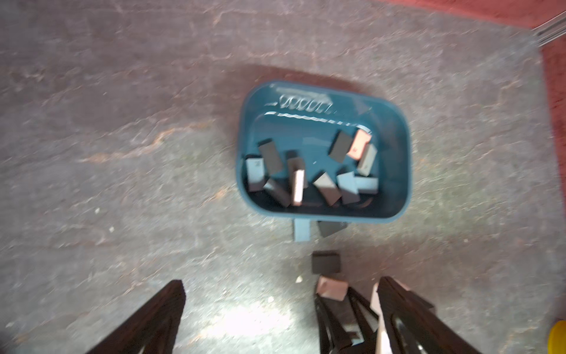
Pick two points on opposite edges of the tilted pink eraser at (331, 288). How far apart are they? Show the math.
True size: about 4.8 cm
Edge pixels: (316, 285), (346, 292)
Size in pixels = sqrt((346 - 316)^2 + (292 - 285)^2) = 31 px
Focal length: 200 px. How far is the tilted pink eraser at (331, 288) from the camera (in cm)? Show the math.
Distance from the camera = focal length * true size / size in pixels = 200 * 4.8 / 31 = 31.0 cm
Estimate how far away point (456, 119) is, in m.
0.40
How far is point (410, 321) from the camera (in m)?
0.07
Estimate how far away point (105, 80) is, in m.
0.28
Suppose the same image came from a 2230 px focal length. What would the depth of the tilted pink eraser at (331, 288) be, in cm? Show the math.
Distance from the camera = focal length * true size / size in pixels = 2230 * 4.8 / 31 = 345.3 cm
